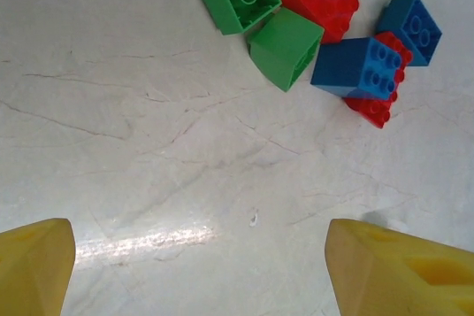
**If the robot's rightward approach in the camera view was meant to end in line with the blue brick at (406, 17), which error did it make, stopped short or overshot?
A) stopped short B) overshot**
A

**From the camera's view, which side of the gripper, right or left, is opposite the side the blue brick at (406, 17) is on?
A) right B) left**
B

